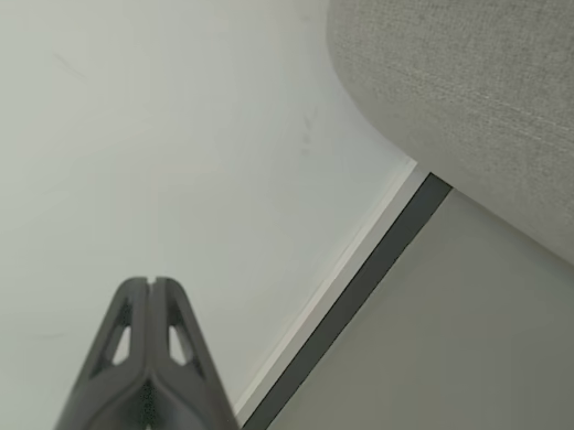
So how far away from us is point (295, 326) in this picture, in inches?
roughly 29.5 in

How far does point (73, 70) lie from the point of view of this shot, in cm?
roughly 51.2 cm

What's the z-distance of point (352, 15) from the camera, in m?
roughly 0.391 m

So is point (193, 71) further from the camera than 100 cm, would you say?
nope

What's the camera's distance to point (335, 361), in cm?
roughly 76.9 cm

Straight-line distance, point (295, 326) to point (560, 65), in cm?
roughly 56.1 cm

